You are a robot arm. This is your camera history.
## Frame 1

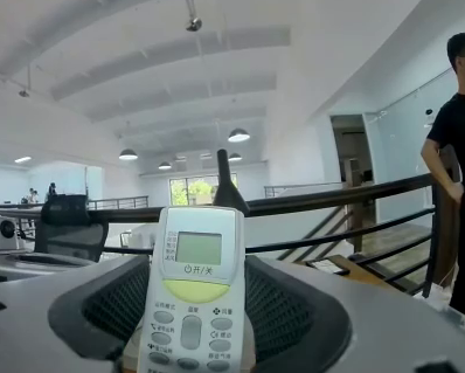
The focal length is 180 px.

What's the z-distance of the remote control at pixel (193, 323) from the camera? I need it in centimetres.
~7 cm

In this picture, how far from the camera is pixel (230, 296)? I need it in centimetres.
~8 cm

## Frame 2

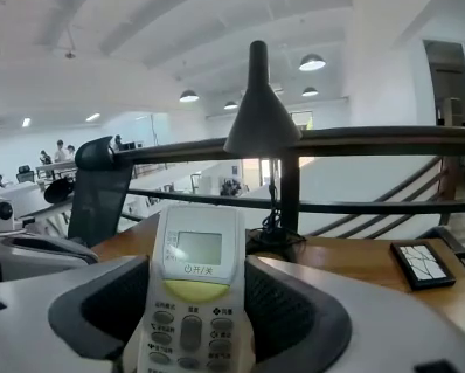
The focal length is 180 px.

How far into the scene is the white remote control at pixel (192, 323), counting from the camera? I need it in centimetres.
~7 cm

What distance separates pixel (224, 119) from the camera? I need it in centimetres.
~597 cm

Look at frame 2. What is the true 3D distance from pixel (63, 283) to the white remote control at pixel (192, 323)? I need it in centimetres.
~6 cm

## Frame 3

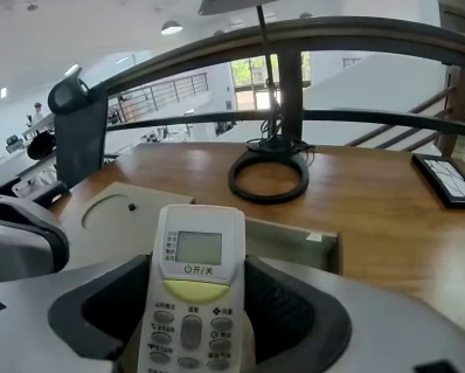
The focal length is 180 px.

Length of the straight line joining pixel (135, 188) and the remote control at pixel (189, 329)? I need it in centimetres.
~24 cm

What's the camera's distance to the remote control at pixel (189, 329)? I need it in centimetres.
~7 cm

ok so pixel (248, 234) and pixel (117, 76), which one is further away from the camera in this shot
Pixel (117, 76)

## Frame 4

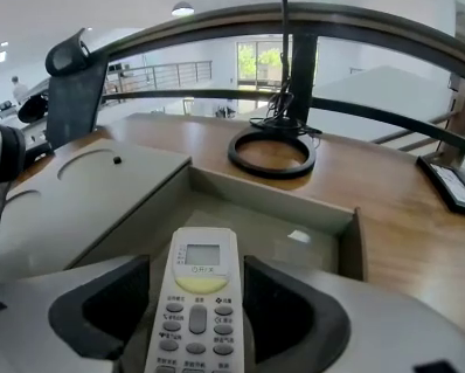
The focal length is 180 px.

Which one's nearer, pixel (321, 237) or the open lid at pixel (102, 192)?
The open lid at pixel (102, 192)

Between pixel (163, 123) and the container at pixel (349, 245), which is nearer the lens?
The container at pixel (349, 245)

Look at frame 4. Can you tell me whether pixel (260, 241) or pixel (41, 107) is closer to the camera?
Pixel (260, 241)

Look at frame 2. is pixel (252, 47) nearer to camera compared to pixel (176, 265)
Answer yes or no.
No

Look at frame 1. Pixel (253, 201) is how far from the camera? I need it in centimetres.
~85 cm

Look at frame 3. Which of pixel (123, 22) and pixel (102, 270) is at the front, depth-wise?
Pixel (102, 270)

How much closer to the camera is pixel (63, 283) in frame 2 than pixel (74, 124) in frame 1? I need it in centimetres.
342 cm

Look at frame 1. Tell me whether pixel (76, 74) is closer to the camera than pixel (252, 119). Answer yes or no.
Yes

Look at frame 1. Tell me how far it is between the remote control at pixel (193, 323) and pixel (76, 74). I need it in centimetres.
~441 cm

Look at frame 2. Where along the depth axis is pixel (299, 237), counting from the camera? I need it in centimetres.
~48 cm

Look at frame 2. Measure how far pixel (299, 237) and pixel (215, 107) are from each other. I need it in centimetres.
~615 cm

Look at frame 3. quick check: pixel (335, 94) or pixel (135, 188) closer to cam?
Pixel (135, 188)

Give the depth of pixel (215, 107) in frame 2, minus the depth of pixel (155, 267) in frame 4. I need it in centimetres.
570 cm

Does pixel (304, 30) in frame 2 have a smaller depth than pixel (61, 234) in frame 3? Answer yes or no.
No

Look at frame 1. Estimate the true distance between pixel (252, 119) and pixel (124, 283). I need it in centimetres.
~564 cm

